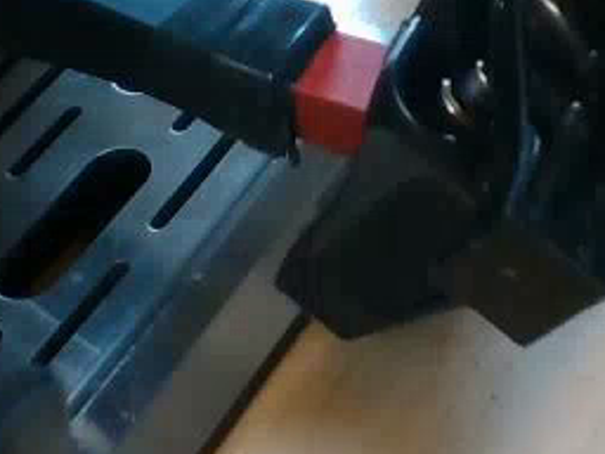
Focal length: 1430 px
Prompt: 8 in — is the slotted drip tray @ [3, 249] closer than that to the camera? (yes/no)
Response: No

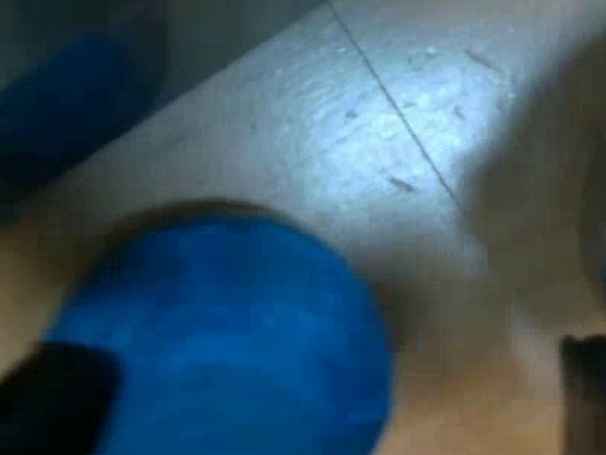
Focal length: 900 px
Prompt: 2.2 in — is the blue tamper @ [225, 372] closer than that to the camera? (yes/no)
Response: No

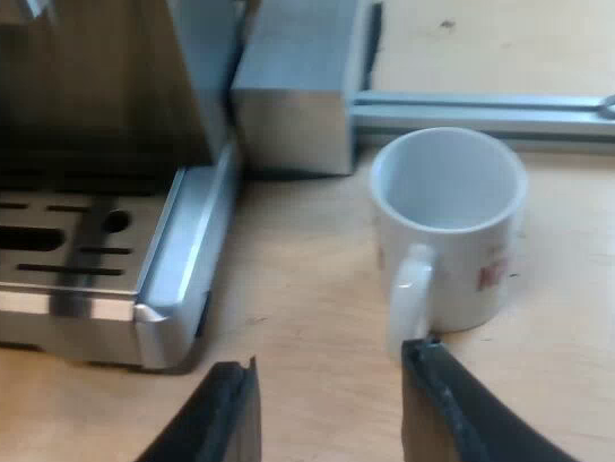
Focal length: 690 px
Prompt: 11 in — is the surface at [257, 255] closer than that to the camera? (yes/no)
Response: No

